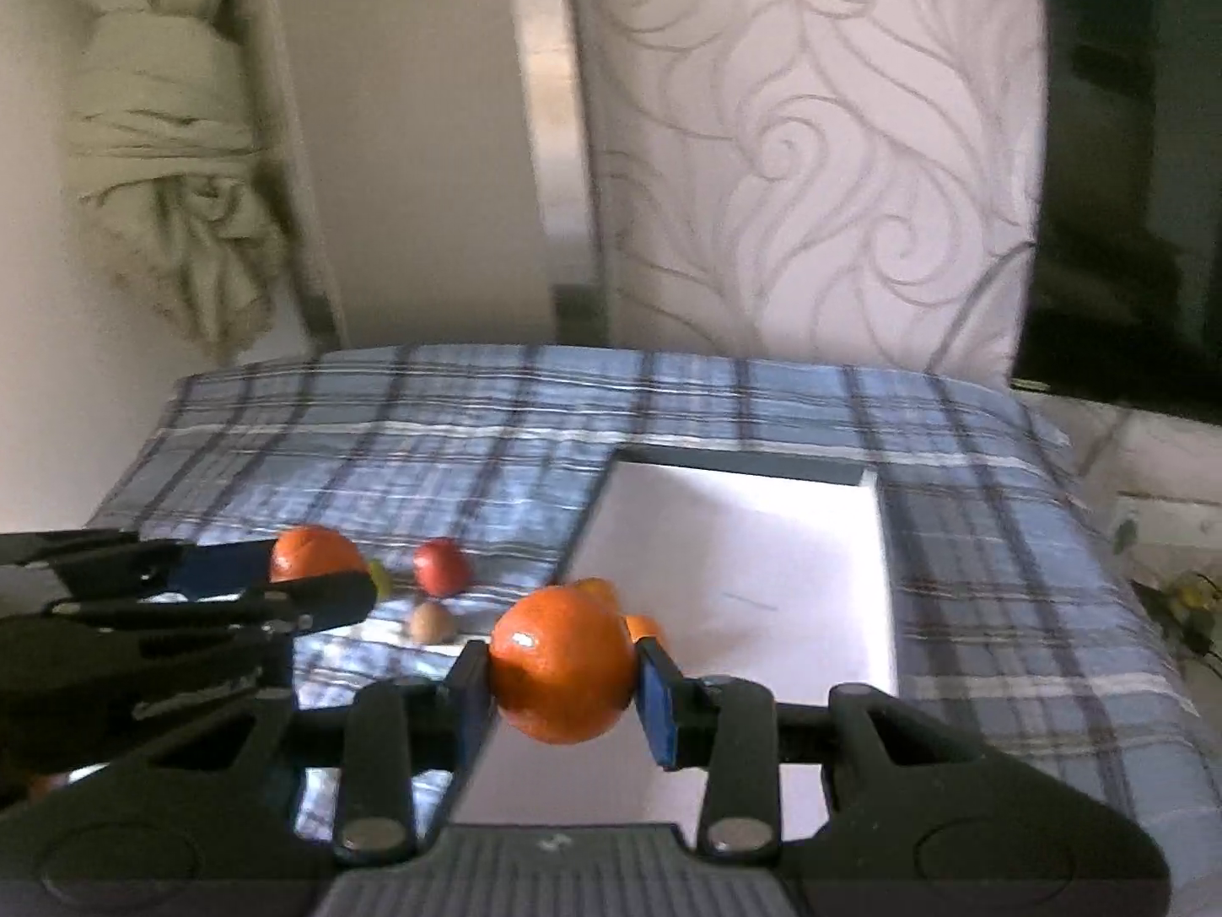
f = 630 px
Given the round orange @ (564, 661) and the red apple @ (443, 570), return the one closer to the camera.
The round orange is nearer the lens.
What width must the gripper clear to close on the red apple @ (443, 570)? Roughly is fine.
roughly 3 centimeters
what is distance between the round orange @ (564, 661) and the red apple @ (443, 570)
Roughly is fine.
Roughly 24 centimeters in a straight line.
